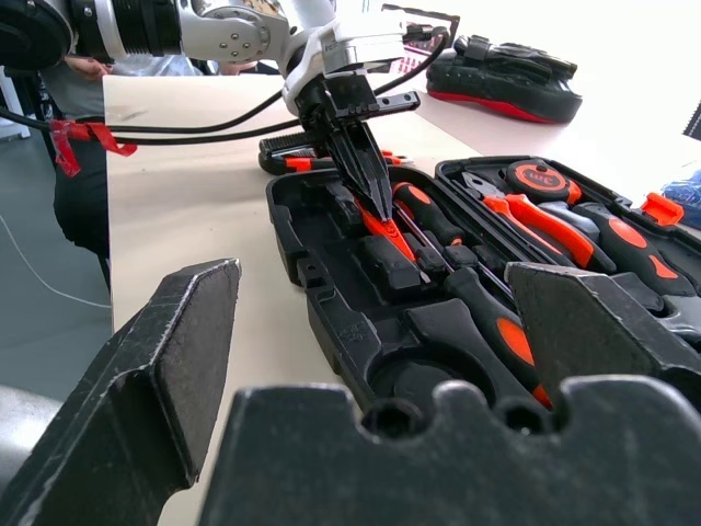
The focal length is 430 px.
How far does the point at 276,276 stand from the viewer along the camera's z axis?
283 mm

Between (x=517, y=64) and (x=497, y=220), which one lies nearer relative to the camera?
(x=497, y=220)

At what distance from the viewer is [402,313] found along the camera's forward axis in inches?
9.11

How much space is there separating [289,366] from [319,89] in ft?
0.628

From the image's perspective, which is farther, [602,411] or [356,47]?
[356,47]

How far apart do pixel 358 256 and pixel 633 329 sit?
0.737 feet

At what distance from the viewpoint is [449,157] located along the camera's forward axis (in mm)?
467

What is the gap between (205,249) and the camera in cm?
29.6

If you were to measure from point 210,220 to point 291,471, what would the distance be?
0.303m

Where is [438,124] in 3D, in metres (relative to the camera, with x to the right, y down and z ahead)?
(0.124, -0.182, 0.568)

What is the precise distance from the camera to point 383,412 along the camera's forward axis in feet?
0.164

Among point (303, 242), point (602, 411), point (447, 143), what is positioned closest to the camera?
point (602, 411)

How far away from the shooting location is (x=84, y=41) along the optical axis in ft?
1.002

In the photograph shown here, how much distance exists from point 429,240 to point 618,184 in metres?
0.310

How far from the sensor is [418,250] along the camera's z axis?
27.6cm

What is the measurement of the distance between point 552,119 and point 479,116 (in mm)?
109

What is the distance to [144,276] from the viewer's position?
266 mm

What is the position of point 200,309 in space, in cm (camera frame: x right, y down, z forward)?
(-2.5, 0.8, 7.5)

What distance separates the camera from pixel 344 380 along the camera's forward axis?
0.213 meters

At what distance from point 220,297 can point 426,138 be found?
1.540ft

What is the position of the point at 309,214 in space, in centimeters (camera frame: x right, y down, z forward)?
(-2.6, -3.5, 31.9)

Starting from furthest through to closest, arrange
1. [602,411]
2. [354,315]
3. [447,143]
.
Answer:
[447,143]
[354,315]
[602,411]
